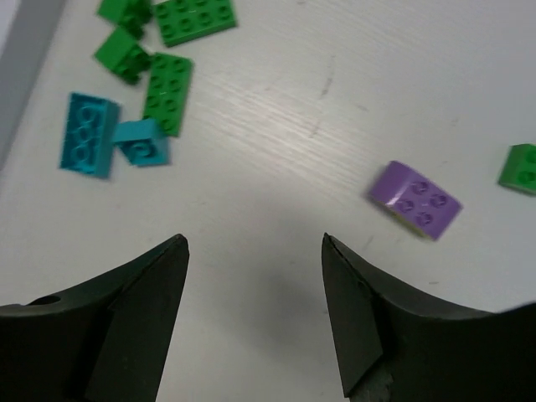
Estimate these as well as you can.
Getting the single green brick at (x=522, y=167) to the purple brick at (x=414, y=199) means moving it which way on screen, right or left?
[1] left [2] right
-> [1] left
Is a 96 mm forward movement of the gripper going to undershoot the purple brick at (x=414, y=199) with the fingertips?
[1] No [2] Yes
-> [1] No
